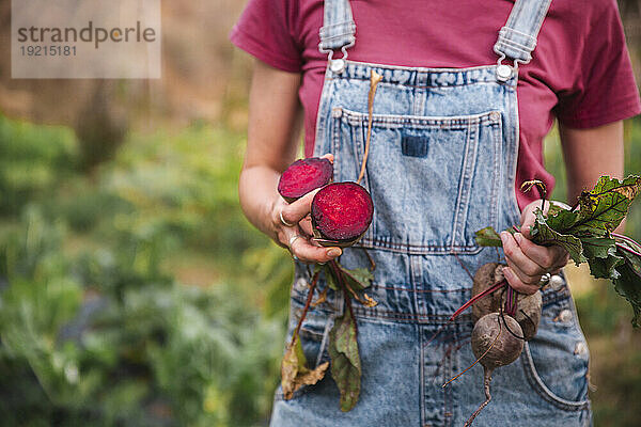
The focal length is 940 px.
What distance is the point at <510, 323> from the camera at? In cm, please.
Approximately 105.7 centimetres.
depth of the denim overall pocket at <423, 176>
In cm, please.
Approximately 112.7 centimetres.
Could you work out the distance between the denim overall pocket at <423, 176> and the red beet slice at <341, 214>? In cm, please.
Approximately 14.7 centimetres.
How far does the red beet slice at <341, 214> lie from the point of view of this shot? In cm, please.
Approximately 102.9 centimetres.
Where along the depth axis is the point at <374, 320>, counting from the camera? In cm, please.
Approximately 114.5 centimetres.
